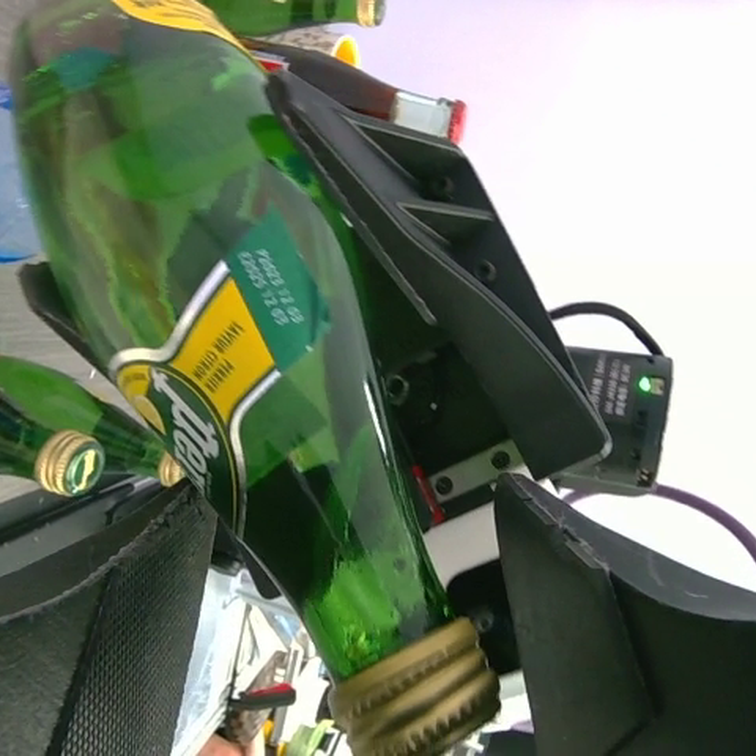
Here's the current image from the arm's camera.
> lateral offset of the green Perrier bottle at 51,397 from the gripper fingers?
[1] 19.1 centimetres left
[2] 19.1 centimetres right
[1]
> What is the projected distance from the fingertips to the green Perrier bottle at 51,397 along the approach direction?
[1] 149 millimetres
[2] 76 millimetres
[1]
